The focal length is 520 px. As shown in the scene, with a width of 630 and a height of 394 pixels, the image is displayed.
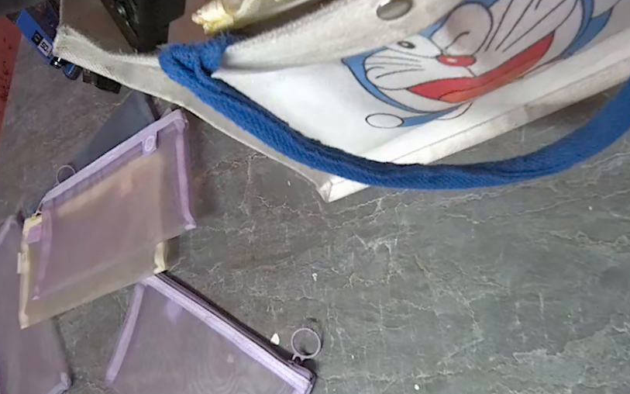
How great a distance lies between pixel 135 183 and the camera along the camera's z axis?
22.10 inches

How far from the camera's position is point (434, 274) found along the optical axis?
0.362m

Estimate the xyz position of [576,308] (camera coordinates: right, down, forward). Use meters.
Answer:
(0.161, 0.064, 0.307)

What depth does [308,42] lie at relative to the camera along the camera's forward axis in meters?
0.183

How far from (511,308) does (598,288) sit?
0.053 meters

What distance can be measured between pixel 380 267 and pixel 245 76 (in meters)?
0.214

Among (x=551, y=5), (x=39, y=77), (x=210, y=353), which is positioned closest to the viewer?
(x=551, y=5)

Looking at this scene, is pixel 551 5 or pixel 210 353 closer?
pixel 551 5

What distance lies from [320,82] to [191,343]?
1.045 ft

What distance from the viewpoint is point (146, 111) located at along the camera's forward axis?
57.7 cm

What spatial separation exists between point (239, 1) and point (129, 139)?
422 mm

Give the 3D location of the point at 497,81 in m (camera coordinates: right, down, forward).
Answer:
(0.092, -0.054, 0.256)

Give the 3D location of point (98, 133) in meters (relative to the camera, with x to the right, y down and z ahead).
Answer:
(-0.245, -0.067, 0.619)

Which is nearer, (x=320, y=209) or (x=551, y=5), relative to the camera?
(x=551, y=5)

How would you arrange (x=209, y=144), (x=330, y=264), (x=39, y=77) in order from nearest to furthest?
1. (x=330, y=264)
2. (x=209, y=144)
3. (x=39, y=77)

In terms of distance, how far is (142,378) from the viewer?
501 millimetres

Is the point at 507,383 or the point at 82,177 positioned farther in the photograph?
the point at 82,177

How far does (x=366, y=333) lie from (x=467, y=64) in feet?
0.708

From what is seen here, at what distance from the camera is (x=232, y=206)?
482mm

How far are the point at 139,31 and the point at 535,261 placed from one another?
25.9cm

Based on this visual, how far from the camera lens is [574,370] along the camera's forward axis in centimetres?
30.1

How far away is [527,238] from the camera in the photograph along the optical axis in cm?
33.1

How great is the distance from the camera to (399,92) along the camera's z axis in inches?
9.96
